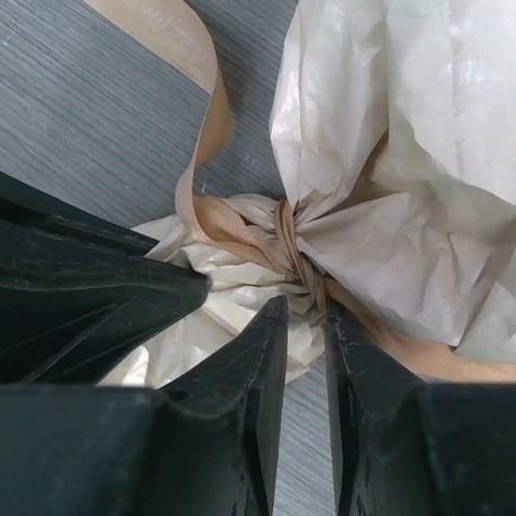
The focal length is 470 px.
Prompt: Reading the photo row by row from the top, which of the tan ribbon at x=189, y=43 or the knot at x=303, y=269 would you reach first? Answer in JSON.
Response: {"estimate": "the tan ribbon"}

Prompt: Measured horizontally, which is nearer the left border of the photo: the knot at x=303, y=269 or the tan ribbon at x=189, y=43? Answer in JSON.
Response: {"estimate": "the tan ribbon"}

Prompt: If the arm must stay on the far side of the knot at x=303, y=269 from the tan ribbon at x=189, y=43, which side of the knot at x=303, y=269 should it be on, right or left? Answer in JSON.
Response: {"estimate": "right"}

